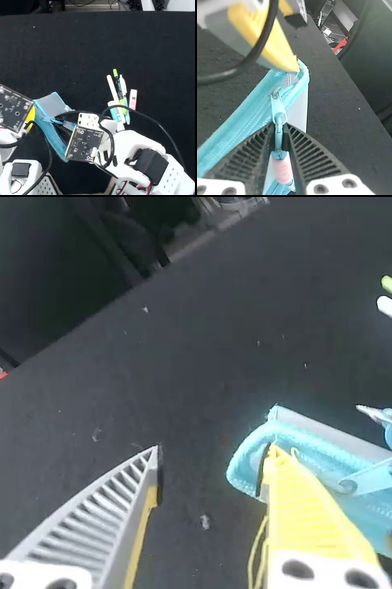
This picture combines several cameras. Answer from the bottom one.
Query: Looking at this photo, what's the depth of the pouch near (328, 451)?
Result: approximately 14.9 centimetres
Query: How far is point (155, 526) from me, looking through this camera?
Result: approximately 38.6 centimetres
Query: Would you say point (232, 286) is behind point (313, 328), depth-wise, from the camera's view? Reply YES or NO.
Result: YES
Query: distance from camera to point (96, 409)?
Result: approximately 50.3 centimetres
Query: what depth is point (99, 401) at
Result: approximately 50.7 centimetres
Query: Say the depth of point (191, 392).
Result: approximately 44.5 centimetres
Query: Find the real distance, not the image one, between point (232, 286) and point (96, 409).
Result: approximately 24.7 centimetres
